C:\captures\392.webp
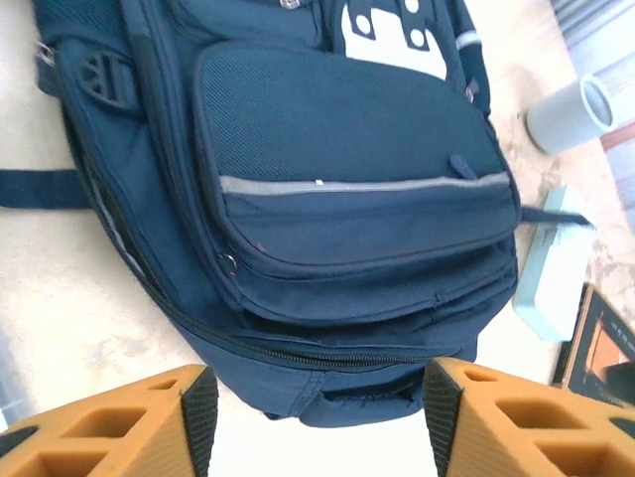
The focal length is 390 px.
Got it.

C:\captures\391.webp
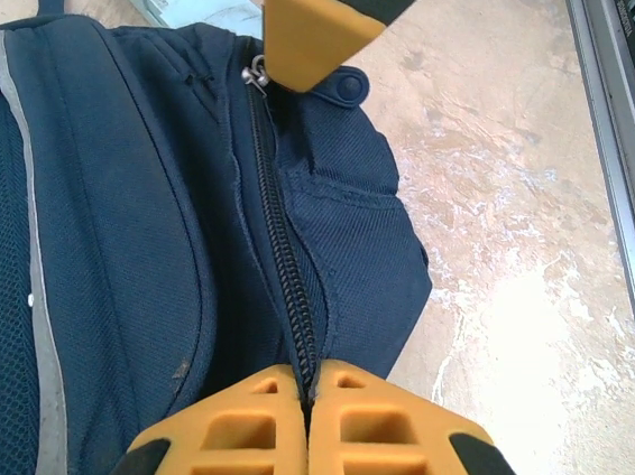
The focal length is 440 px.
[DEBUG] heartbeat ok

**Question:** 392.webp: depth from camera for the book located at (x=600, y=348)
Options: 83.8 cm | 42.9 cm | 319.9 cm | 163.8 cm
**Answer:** 42.9 cm

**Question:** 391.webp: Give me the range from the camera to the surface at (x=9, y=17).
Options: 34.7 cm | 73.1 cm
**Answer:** 34.7 cm

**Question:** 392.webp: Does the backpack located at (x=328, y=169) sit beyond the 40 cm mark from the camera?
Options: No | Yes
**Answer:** No

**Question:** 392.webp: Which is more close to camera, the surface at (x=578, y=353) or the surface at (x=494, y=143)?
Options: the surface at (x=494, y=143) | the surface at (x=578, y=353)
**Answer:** the surface at (x=494, y=143)

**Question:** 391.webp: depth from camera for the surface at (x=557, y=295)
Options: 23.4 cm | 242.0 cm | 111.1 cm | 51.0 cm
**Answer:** 23.4 cm

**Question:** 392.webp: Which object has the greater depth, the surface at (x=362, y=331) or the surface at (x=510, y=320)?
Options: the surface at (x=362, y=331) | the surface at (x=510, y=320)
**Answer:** the surface at (x=510, y=320)

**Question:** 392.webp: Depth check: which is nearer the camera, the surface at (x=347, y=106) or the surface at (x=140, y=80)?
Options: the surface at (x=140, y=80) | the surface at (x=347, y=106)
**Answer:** the surface at (x=140, y=80)

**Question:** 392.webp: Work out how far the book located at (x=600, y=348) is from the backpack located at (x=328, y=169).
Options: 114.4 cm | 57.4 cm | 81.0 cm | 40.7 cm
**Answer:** 40.7 cm

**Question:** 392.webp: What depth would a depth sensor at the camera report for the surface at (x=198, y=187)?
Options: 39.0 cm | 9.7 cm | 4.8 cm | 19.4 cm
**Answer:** 19.4 cm

